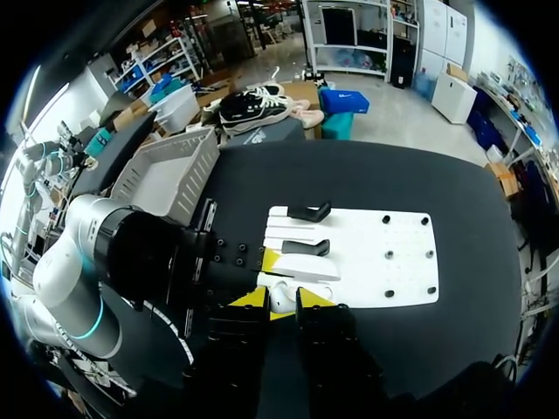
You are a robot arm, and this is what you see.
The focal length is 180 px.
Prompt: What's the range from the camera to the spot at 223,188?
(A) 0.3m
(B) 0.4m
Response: (B)

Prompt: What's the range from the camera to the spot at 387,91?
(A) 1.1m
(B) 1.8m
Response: (B)

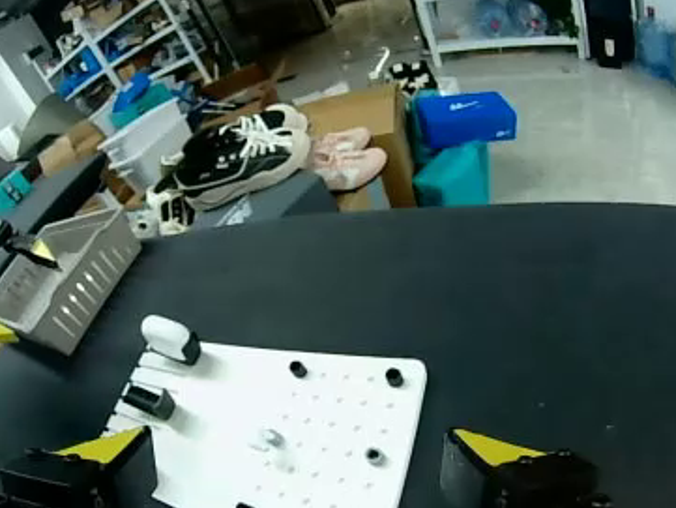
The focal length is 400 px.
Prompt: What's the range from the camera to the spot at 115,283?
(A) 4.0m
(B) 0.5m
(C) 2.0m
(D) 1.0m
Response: (B)

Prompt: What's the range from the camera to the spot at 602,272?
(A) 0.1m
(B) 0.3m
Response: (B)

